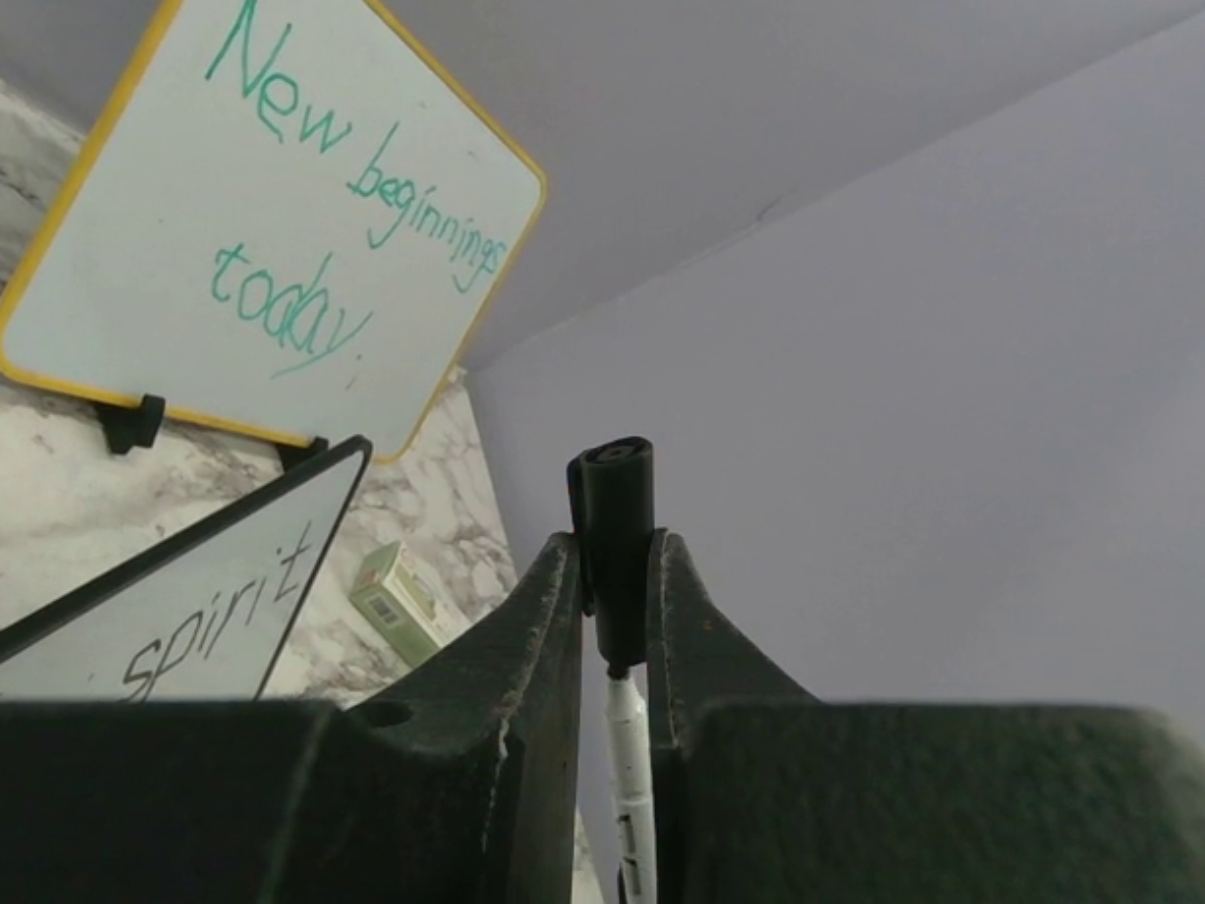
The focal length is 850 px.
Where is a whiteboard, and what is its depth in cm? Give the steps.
Position in the image: (293, 211)
Edges: (181, 417), (396, 24)
Apparent size = √((396 − 181)² + (417 − 24)²) = 448 px
Physical size ≈ 27.5 cm
Distance from the camera = focal length × physical size / apparent size = 850 × 27.5 / 448 = 52.2 cm
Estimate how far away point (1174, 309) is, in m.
0.796
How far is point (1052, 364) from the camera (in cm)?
82.3
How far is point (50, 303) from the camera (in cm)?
42.3
